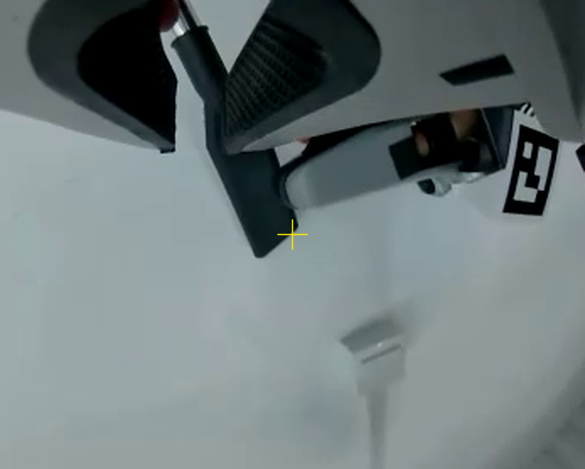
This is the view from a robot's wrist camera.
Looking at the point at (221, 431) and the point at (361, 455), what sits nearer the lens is the point at (221, 431).
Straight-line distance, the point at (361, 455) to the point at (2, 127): 89 centimetres.
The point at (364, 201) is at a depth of 39 centimetres.
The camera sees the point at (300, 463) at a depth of 39 centimetres.
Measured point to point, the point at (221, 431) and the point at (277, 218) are 36 centimetres apart.
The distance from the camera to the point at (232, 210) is 33 centimetres.
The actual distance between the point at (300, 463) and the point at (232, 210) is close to 49 centimetres.
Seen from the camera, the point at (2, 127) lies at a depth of 22 centimetres.
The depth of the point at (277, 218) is 33 centimetres.
